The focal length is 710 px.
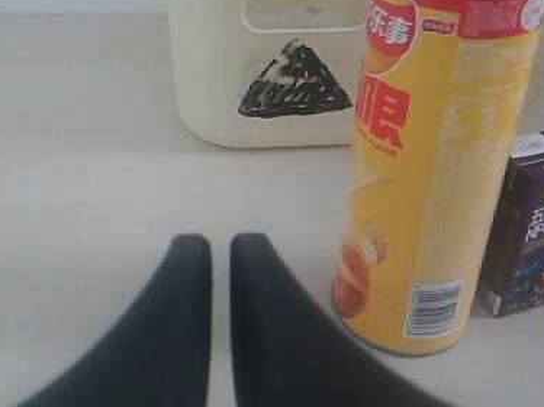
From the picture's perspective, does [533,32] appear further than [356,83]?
No

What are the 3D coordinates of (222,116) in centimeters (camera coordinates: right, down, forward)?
(-3.2, -5.6, 46.0)

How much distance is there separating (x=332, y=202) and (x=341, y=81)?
0.076 metres

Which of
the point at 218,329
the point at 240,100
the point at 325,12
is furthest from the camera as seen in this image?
the point at 325,12

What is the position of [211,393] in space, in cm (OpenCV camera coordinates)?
(-2.8, 8.4, 33.0)

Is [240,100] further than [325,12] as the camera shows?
No

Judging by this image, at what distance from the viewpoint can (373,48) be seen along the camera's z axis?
0.267 m

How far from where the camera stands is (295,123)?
0.468 m

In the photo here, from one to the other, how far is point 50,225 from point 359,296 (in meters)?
0.186

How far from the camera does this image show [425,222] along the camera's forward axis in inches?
11.64

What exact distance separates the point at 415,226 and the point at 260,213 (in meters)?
0.148

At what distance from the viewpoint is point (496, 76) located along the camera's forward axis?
25.1 cm

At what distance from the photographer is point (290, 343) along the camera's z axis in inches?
3.25

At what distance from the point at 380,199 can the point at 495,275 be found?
9.2 centimetres

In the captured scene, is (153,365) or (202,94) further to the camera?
(202,94)

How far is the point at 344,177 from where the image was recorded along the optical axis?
464 mm

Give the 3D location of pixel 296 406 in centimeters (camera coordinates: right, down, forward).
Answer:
(0.2, 1.8, 6.8)

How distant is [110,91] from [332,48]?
0.197m

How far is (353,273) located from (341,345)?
0.836 feet

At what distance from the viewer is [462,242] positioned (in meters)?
0.304

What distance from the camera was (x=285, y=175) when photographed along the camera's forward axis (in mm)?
463

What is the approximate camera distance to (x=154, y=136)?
492 mm

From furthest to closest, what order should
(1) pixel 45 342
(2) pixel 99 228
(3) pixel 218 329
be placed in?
(2) pixel 99 228, (1) pixel 45 342, (3) pixel 218 329
